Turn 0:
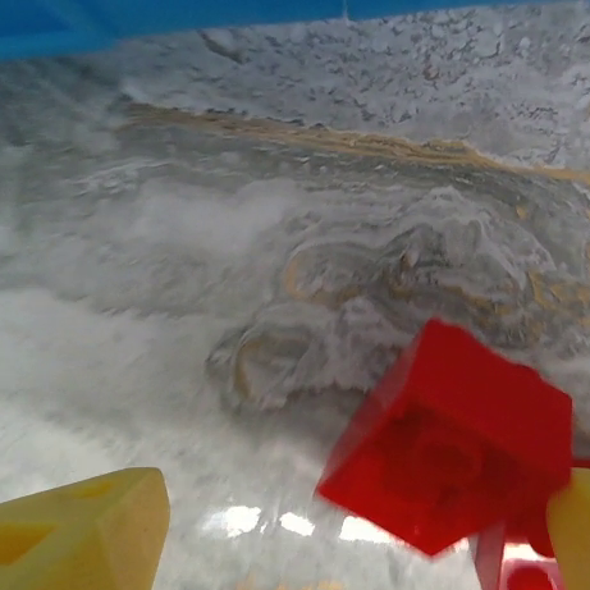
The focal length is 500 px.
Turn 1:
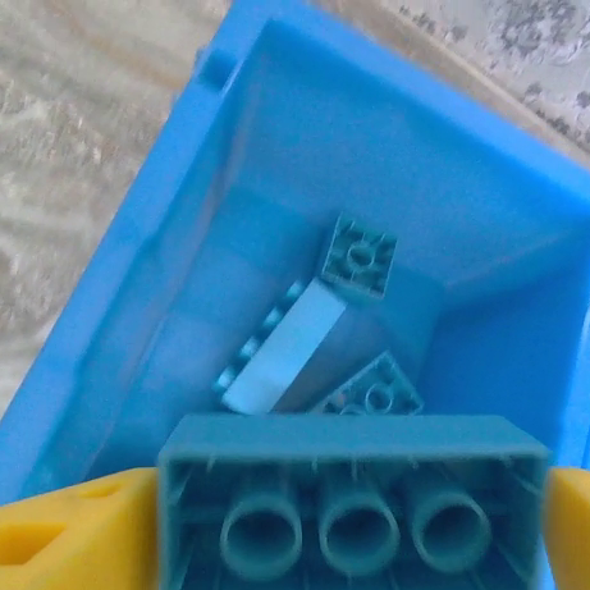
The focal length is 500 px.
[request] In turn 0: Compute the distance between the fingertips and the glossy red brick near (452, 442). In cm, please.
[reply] 2 centimetres
